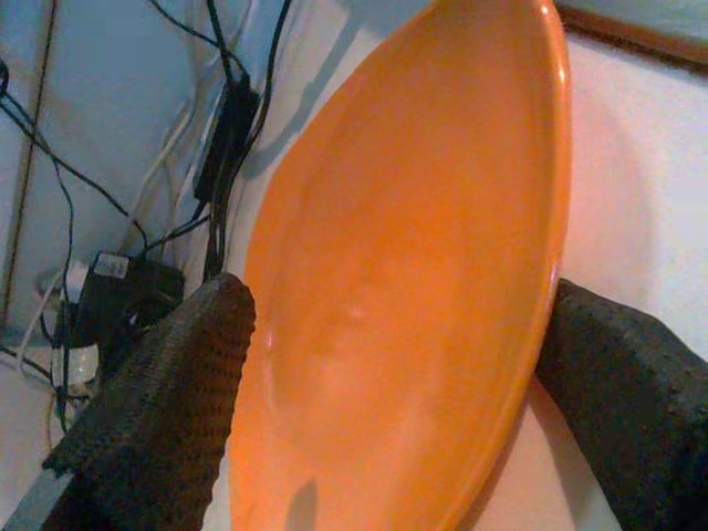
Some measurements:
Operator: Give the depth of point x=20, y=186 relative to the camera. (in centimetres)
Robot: 50.2
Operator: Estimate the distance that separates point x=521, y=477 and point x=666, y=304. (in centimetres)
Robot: 5.0
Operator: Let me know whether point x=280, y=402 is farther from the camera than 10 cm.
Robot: Yep
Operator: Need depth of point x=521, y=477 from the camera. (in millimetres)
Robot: 103
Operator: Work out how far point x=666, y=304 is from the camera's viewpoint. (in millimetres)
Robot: 90
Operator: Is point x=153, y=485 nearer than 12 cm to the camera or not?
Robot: Yep
